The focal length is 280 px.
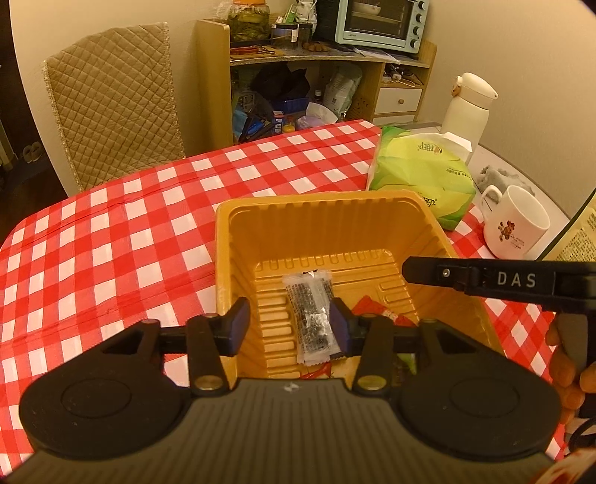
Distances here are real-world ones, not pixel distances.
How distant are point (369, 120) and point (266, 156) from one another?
0.803 m

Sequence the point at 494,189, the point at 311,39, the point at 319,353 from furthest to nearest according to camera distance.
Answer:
the point at 311,39, the point at 494,189, the point at 319,353

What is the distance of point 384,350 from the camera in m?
0.074

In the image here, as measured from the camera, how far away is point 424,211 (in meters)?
0.267

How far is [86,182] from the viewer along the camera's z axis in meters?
0.781

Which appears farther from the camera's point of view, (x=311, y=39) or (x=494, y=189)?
(x=311, y=39)

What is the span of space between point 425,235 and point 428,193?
0.237ft

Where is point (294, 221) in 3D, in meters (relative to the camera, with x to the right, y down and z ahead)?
(0.004, -0.013, 0.269)

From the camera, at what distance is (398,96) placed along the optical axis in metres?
1.010

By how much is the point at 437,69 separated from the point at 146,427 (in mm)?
1359

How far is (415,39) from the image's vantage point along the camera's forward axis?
34.78 inches

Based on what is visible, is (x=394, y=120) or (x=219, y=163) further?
(x=394, y=120)

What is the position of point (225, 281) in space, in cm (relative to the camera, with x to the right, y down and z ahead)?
(-4.8, 3.4, 19.8)

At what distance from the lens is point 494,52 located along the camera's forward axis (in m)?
0.650

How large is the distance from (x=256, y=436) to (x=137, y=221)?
33.2cm

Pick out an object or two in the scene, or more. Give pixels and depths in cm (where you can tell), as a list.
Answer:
- yellow plastic tray (317, 197): 26.4 cm
- clear snack packet (311, 317)
- red packet (373, 311)
- cluttered shelf (298, 75): 104.0 cm
- white bottle (466, 108): 32.2 cm
- quilted chair (112, 104): 69.6 cm

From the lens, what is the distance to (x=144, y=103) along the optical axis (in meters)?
0.758

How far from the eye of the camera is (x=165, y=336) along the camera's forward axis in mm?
86
